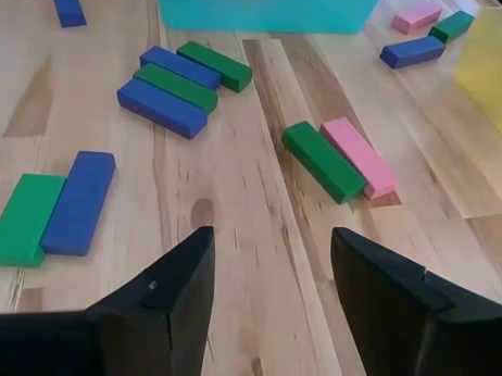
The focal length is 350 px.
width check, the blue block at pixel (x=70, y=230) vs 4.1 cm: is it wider No
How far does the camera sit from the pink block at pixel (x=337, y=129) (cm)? 29.5 cm
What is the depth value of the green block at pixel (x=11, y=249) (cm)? 20.4 cm
